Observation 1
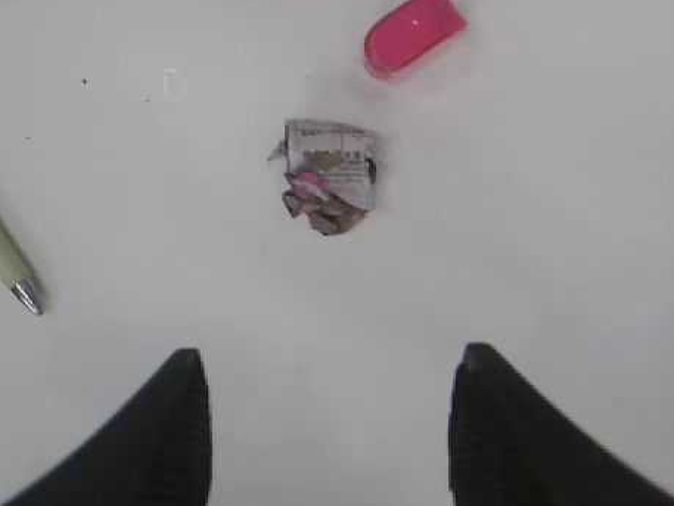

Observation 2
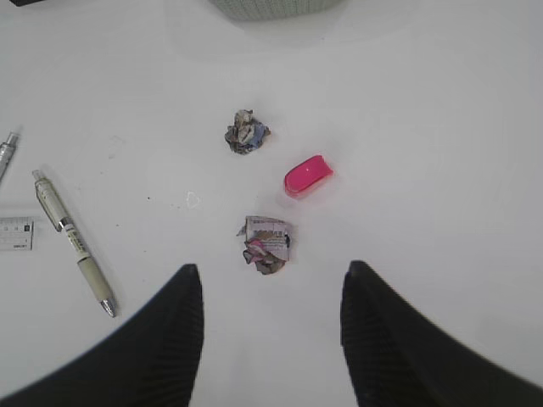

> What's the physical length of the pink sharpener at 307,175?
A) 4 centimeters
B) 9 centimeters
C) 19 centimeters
A
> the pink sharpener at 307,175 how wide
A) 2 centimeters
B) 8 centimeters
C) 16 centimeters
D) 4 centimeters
A
